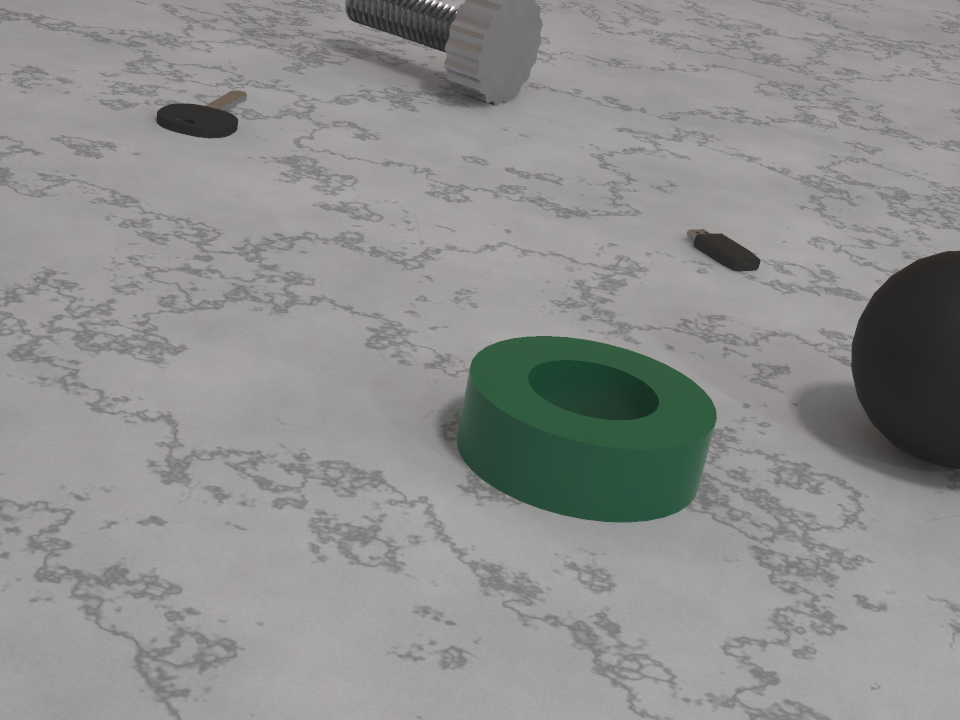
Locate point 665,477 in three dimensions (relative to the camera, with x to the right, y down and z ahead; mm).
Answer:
(42, 27, 376)

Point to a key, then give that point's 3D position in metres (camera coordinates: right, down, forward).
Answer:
[202,117], at (-0.099, -0.087, 0.590)

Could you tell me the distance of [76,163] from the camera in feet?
1.75

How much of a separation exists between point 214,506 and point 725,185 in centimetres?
34.1

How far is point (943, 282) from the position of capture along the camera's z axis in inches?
16.19

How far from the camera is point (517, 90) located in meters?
0.70

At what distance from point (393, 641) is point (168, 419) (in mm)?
96

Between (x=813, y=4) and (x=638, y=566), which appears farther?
(x=813, y=4)

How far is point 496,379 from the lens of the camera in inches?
15.32

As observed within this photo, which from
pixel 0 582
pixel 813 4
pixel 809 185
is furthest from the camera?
pixel 813 4

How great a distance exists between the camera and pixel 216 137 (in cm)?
58.1

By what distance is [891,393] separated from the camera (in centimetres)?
41.4

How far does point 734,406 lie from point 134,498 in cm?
17.4

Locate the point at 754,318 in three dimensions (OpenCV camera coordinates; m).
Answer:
(0.085, -0.013, 0.512)

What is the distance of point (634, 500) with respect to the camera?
37.4 cm

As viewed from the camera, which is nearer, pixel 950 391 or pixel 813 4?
pixel 950 391

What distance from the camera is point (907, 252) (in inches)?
23.71

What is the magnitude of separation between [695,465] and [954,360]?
2.87 inches
